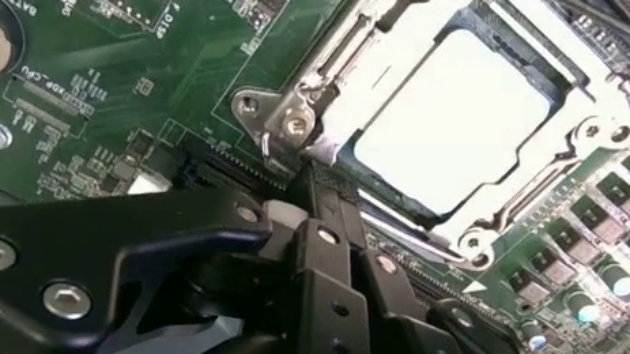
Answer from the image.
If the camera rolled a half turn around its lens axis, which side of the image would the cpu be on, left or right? left
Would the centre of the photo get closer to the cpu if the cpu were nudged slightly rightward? no
